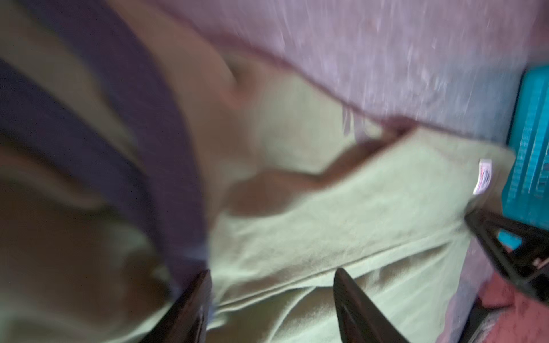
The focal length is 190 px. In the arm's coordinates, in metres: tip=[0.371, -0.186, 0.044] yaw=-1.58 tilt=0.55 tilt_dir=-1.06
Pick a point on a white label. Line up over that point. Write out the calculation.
White label: at (485, 165)
Where the gripper would land: (247, 247)
Gap right in the image ~ 0.354 m
Gap up in the image ~ 0.021 m
Image right, in the arm's axes = (cos(yaw), sin(yaw)) = (cos(-1.58), sin(-1.58)) = (-0.009, -1.000)
Image up, in the arm's axes = (-sin(yaw), cos(yaw)) = (1.000, -0.009)
Move = gap right * image right + gap up * image up = 0.354 * (-0.009, -1.000) + 0.021 * (1.000, -0.009) = (0.018, -0.354) m
Target = tip + move = (0.371, -0.186) + (0.018, -0.354) = (0.389, -0.540) m
Length of the move = sqrt(0.018**2 + (-0.354)**2) = 0.354 m
Lined up before the move (within 0.02 m)? 0.354 >= 0.02, so no
